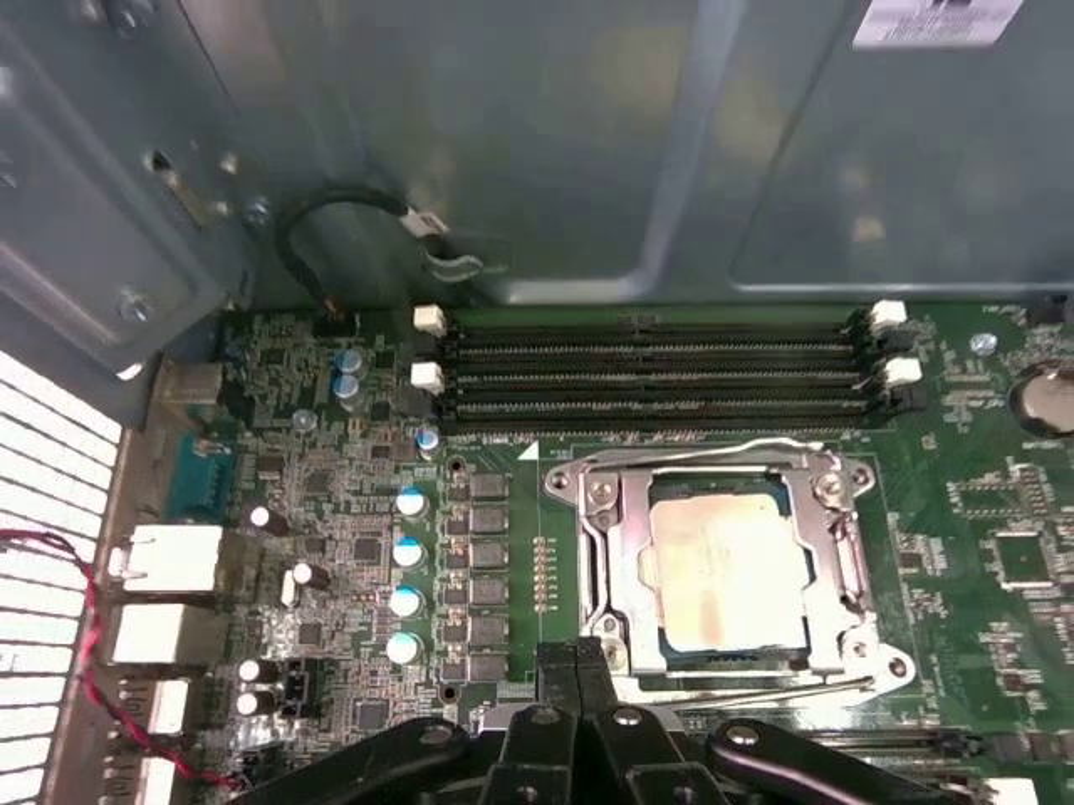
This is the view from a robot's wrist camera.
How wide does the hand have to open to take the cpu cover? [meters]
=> The true width of the cpu cover is 0.048 meters.
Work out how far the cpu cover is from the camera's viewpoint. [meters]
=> Measured from the camera, the cpu cover is 0.188 meters away.
